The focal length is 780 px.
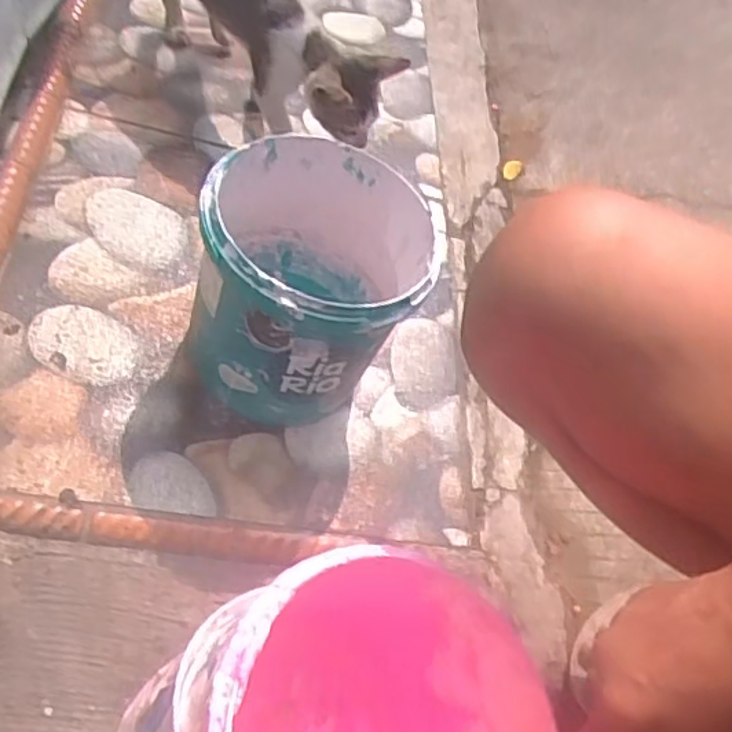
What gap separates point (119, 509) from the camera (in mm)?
538

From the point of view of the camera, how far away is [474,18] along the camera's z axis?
1105 millimetres

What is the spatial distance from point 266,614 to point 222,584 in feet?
0.721

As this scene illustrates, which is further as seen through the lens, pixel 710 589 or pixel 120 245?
pixel 120 245

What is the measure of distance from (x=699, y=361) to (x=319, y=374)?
28.2 cm

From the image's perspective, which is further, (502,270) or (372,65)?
(372,65)

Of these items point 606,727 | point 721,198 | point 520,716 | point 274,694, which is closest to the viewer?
point 606,727

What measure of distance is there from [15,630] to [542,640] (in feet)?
1.201

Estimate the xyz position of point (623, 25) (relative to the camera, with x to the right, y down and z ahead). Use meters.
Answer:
(0.370, -0.489, 1.123)

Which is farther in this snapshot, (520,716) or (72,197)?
(72,197)

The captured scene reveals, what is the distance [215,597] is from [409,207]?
0.312 meters

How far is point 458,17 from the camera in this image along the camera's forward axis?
1.102 metres

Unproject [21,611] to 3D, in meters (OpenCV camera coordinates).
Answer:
(-0.223, 0.159, 0.508)

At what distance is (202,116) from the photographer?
0.798 meters

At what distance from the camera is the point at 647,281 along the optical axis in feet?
1.122

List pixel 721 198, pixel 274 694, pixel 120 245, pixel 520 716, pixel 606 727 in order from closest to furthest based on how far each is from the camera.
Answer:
pixel 606 727
pixel 520 716
pixel 274 694
pixel 120 245
pixel 721 198

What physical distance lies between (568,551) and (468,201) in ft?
1.318

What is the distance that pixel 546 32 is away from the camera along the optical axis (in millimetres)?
1103

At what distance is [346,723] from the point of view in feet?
1.693

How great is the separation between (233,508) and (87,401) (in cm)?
13.4

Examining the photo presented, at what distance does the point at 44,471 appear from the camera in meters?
0.534

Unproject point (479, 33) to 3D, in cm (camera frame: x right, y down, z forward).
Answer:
(15.7, -46.0, 108.3)

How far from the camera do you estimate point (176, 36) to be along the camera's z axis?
32.95 inches
